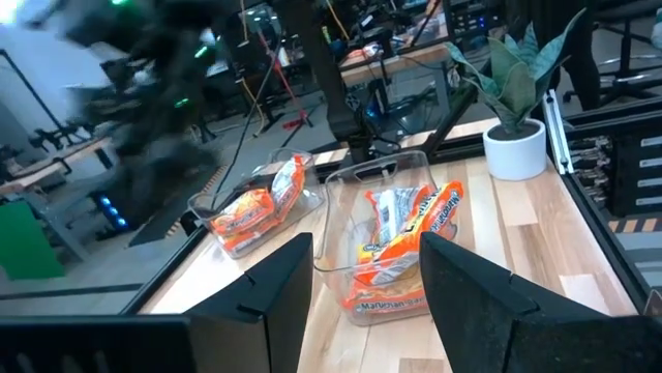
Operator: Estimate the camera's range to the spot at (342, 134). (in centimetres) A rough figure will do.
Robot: 72 cm.
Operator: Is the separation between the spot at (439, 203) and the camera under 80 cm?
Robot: Yes.
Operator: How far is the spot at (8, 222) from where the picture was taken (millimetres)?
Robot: 2924 mm.
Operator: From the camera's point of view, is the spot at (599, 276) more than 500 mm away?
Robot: No.
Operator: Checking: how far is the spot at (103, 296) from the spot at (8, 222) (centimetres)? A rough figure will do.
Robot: 136 cm.
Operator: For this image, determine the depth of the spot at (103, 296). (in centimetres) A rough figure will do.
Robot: 245 cm.
